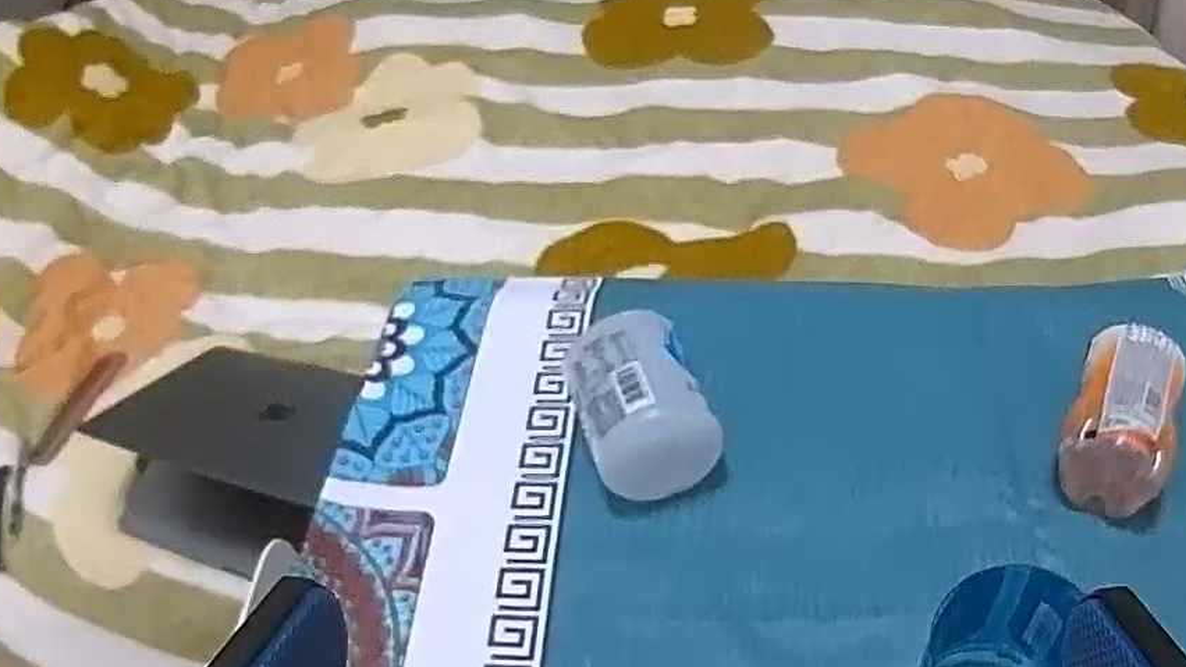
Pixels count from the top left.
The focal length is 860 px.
(1) Which side of the image centre is crowded by the laptop, left or right?
Solution: left
(2) Suppose the planner mirrors the frame horizontally. Which side, left or right, holds the laptop?
Solution: right
(3) Suppose a lens blur is added that grows stronger with distance from the camera. Which of the laptop or the white bottle @ (649, 424) would be more blurred?
Solution: the laptop
